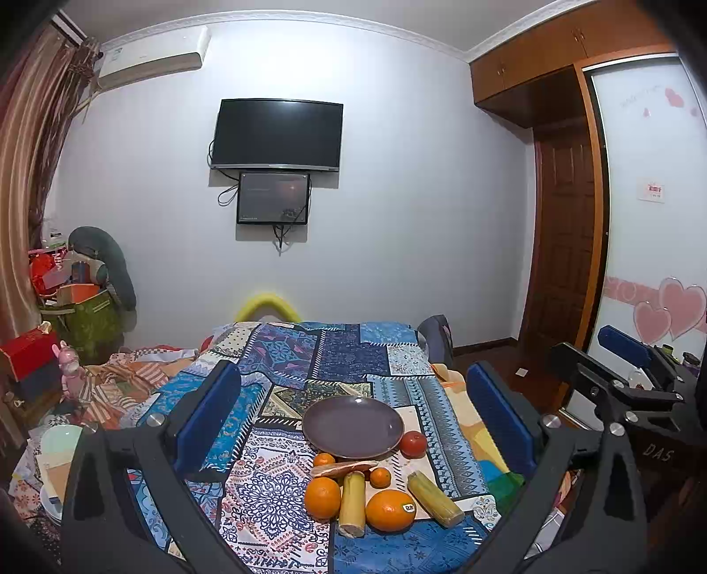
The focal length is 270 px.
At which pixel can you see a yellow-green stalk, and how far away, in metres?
[352, 504], 0.274 metres

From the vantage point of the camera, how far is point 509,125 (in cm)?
175.9

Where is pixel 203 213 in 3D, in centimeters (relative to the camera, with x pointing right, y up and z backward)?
(-85.0, 40.0, -133.4)

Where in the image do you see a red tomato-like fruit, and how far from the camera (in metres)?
(413,443), 0.409 metres

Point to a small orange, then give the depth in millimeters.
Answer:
(325,459), 365 millimeters

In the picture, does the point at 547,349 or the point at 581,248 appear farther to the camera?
the point at 547,349

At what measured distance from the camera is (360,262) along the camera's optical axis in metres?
1.650

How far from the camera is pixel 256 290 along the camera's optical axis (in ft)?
4.958

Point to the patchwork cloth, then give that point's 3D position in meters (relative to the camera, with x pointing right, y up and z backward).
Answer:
(283, 499), at (-0.102, -0.309, -0.290)

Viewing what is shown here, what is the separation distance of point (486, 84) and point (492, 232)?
119.3 centimetres

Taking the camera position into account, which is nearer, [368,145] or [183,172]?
[183,172]

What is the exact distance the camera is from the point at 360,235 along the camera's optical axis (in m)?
1.616

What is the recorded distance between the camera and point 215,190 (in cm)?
132.5

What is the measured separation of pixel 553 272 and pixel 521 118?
131.4 centimetres

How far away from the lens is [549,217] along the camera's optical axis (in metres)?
1.762

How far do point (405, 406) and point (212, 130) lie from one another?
5.406ft

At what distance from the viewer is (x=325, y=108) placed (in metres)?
1.332

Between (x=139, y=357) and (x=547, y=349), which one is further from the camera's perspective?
(x=547, y=349)

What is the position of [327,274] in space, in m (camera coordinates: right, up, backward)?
(-0.161, 0.061, -1.610)

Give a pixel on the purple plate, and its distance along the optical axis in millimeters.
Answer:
(327, 435), 448 millimeters

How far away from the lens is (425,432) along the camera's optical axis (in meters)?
0.474

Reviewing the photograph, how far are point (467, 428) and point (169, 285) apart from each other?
161.7cm
